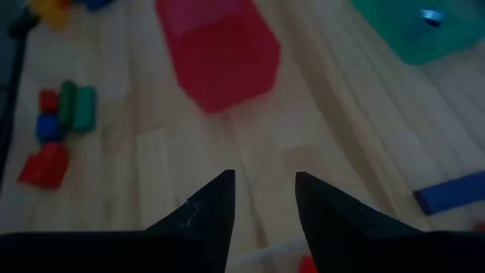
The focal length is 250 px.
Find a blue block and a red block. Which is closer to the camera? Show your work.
Blue block: at (457, 192), depth ≈ 24.4 cm
Red block: at (42, 173), depth ≈ 30.3 cm
Comparison: 24.4 < 30.3
Closer to the camera: blue block
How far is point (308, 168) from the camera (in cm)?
28.8
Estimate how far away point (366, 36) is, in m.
0.353
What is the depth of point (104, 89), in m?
0.385
